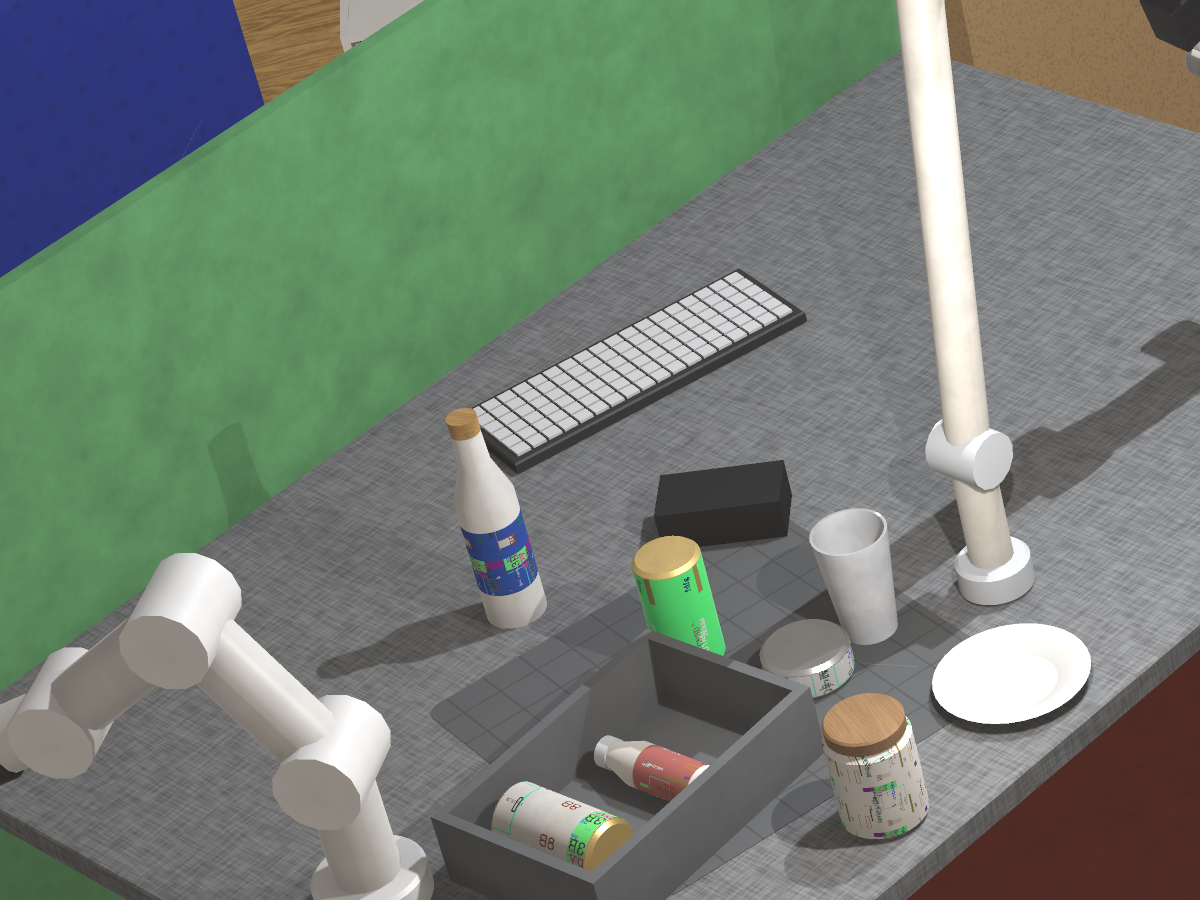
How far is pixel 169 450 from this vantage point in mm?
4524

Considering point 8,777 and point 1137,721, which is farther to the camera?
point 1137,721

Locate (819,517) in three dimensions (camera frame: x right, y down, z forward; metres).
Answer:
(0.214, 0.066, 4.391)

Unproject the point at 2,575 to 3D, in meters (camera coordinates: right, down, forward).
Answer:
(-0.588, 0.123, 4.421)

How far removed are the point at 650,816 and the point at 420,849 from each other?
210mm

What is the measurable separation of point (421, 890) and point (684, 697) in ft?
1.08

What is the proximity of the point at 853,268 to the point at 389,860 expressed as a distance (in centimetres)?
103.5

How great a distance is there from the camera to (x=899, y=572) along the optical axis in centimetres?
428.7

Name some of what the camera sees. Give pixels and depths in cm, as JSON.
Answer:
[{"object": "plate", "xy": [1011, 673], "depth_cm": 411.2}, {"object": "bottle", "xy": [648, 766], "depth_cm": 405.6}]

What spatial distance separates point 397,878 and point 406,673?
35.6 centimetres

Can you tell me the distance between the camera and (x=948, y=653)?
414.0 cm

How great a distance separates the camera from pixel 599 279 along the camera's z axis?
4848 millimetres

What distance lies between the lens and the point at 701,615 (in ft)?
13.75

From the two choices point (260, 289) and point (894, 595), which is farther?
point (260, 289)

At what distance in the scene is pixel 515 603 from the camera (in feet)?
14.23

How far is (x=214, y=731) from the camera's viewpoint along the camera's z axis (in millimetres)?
4324

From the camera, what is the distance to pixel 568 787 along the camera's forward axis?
162.28 inches

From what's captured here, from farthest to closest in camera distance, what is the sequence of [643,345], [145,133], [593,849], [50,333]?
[145,133] → [643,345] → [50,333] → [593,849]
